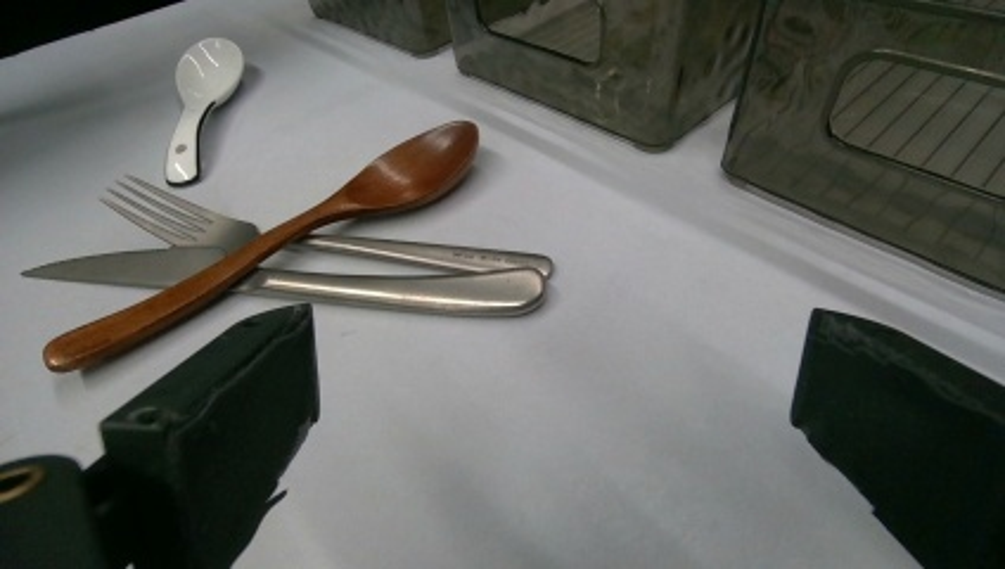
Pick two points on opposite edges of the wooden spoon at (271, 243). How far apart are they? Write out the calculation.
Real size ≈ 17.7 cm
Edge pixels: (43, 358), (478, 141)
Size in the image = sqrt((478 - 43)^2 + (358 - 141)^2) = 486 px
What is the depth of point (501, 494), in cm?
13.8
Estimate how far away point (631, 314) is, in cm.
17.3
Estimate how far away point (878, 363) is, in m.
0.068
